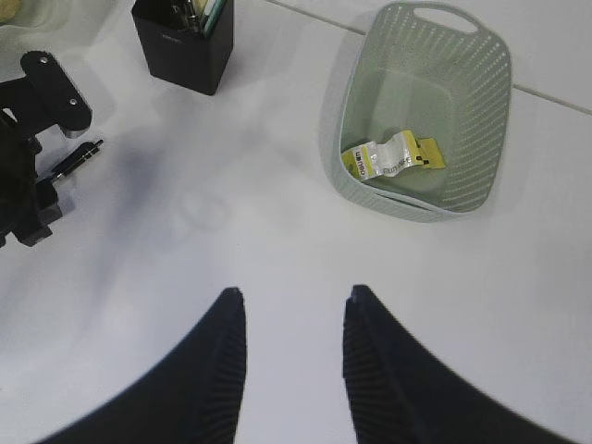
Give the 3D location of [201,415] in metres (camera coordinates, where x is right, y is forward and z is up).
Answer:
(-0.015, 0.069, -0.032)

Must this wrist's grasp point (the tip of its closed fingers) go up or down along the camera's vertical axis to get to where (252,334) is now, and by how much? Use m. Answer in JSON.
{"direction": "down", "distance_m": 0.101}

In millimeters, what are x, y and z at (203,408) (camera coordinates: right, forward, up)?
(-15, 71, -31)

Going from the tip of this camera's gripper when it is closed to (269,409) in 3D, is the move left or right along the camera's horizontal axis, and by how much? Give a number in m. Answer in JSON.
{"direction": "left", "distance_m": 0.025}

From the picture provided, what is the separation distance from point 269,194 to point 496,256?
0.255m

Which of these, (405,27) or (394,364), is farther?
(405,27)

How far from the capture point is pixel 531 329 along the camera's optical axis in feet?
1.566

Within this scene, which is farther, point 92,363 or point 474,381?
point 474,381

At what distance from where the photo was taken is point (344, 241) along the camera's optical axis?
48.0cm

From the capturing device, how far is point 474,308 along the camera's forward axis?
1.565ft

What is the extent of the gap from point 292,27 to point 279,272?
0.960 feet

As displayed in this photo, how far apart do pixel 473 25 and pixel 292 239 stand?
0.292 m

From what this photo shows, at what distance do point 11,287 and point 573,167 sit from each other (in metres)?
0.613

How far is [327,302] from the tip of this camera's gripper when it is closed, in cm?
34.9

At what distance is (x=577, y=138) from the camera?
547 millimetres

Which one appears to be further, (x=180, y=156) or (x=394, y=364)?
(x=180, y=156)

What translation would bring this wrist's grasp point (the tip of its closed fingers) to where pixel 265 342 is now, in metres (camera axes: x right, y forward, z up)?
(-0.031, 0.323, -0.109)

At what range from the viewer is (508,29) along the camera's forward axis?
0.579 metres

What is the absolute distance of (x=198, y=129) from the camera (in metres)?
0.495

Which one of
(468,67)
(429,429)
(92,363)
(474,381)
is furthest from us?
(468,67)

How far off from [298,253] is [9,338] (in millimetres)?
279

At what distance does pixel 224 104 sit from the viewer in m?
0.507

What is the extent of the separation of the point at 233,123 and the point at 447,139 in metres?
0.244

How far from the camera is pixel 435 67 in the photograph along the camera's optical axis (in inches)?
20.74

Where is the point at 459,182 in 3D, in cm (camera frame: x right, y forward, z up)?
(16.9, 47.8, 2.3)

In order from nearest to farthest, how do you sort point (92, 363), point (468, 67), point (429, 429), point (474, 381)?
1. point (429, 429)
2. point (92, 363)
3. point (474, 381)
4. point (468, 67)

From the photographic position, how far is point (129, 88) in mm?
499
